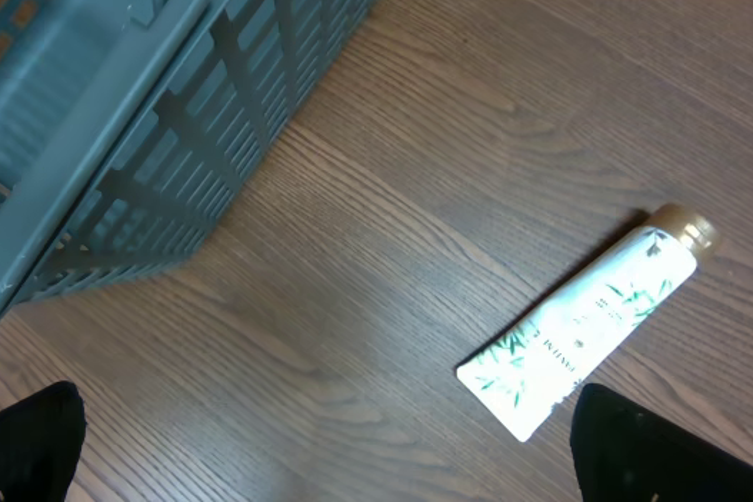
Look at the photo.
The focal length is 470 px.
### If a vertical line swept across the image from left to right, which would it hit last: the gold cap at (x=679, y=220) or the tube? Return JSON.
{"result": "the gold cap"}

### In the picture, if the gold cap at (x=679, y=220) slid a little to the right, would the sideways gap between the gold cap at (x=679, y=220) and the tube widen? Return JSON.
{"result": "yes"}

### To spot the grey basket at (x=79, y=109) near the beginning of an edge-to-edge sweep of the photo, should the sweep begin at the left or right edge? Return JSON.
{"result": "left"}

